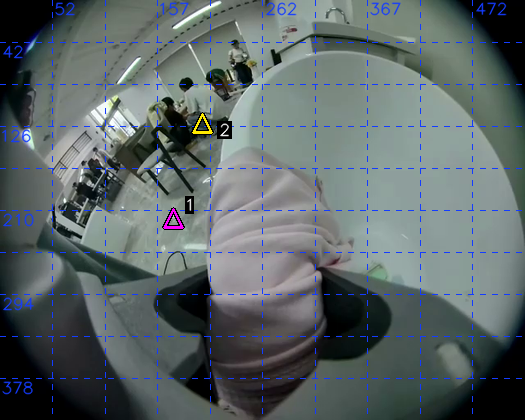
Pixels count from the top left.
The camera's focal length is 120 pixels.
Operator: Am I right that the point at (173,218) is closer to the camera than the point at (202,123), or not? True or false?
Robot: True.
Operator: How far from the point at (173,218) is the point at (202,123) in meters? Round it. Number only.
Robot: 1.5
